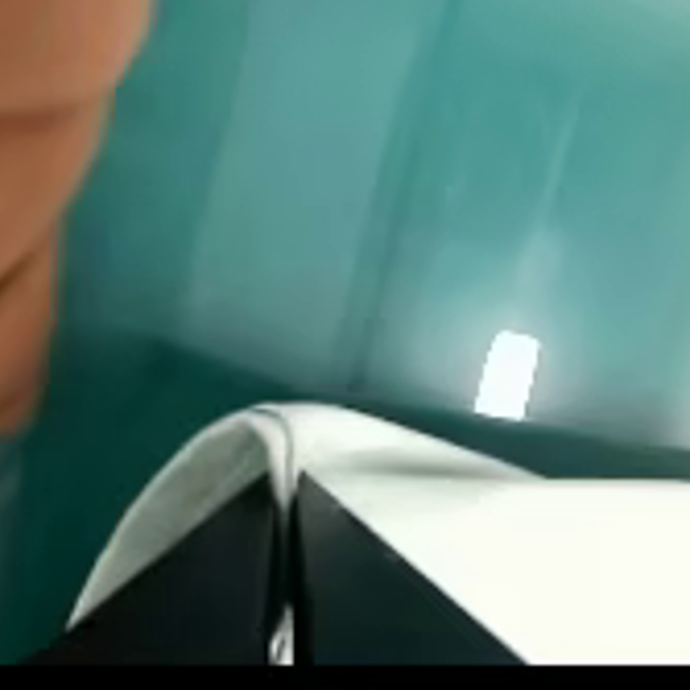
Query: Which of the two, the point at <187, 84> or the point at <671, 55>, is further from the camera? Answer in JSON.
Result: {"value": "point at <671, 55>"}
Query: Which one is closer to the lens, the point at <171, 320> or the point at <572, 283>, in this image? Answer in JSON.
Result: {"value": "point at <171, 320>"}
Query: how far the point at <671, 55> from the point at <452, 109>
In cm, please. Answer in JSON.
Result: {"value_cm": 7.6}
